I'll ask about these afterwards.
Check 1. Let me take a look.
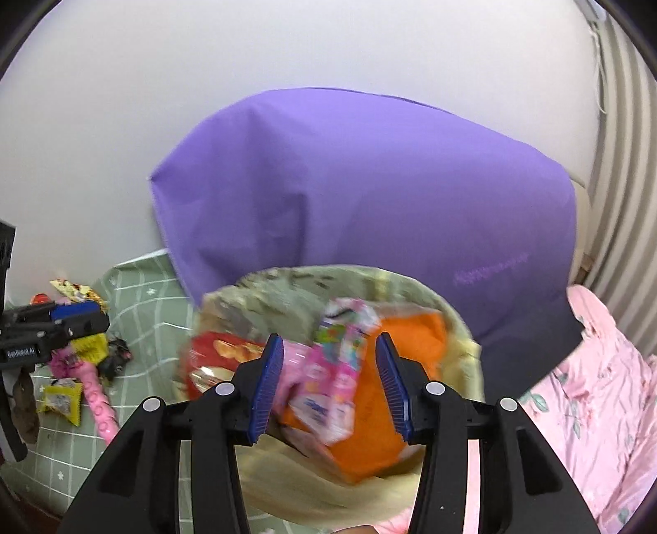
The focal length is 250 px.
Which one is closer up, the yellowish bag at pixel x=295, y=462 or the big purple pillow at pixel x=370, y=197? yellowish bag
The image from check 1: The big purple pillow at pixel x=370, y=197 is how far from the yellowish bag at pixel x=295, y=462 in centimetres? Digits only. 26.7
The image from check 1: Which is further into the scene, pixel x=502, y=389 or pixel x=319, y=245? pixel x=502, y=389
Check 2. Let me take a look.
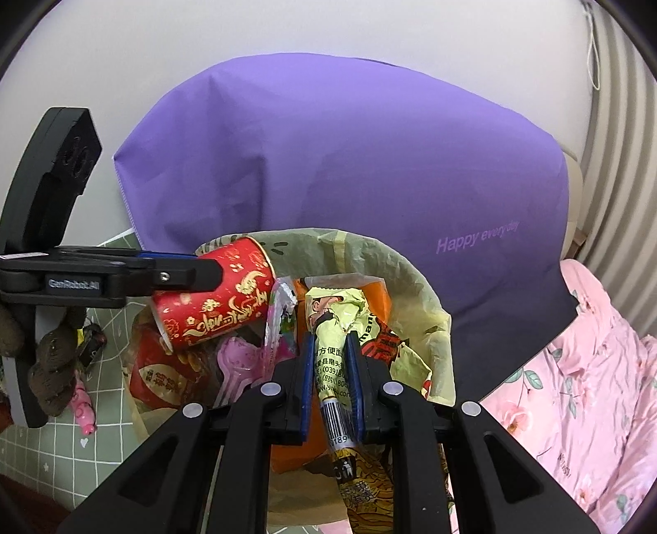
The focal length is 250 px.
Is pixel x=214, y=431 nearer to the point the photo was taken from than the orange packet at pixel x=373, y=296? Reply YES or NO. YES.
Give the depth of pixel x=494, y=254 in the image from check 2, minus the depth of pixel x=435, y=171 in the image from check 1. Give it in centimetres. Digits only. 12.9
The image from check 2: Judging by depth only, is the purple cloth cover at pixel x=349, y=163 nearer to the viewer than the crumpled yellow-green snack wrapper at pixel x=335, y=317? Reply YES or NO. NO.
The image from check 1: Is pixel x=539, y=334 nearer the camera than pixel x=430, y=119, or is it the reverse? pixel x=430, y=119
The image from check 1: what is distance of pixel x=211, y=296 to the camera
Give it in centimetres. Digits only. 22.7
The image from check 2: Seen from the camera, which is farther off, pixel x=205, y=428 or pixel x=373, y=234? pixel x=373, y=234
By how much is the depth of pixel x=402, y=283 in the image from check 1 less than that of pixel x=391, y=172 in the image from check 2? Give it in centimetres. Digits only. 5.9
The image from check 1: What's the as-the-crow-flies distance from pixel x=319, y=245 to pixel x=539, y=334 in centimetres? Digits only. 66.8
